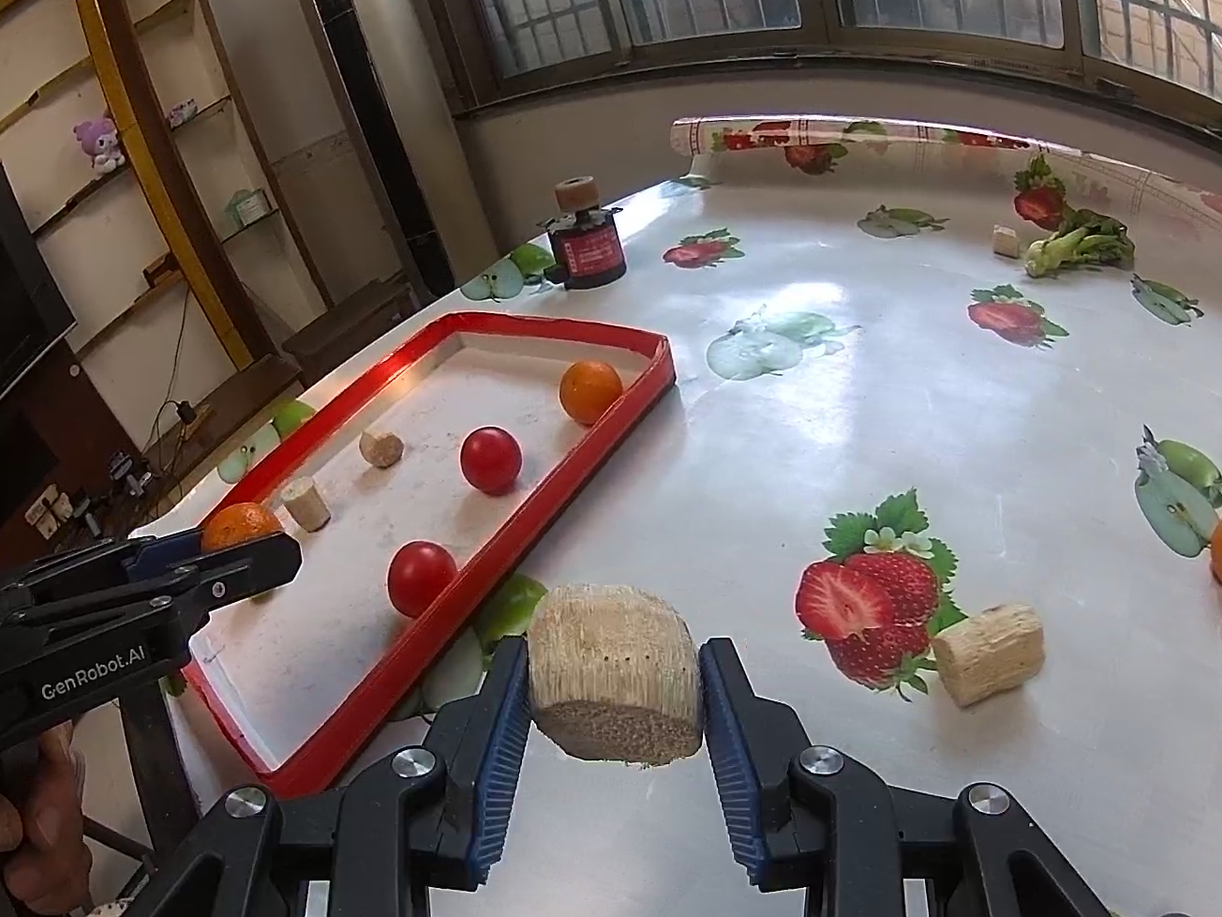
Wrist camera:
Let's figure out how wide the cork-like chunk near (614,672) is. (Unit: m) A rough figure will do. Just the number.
0.03
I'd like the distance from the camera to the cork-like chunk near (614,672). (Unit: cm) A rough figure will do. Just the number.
10
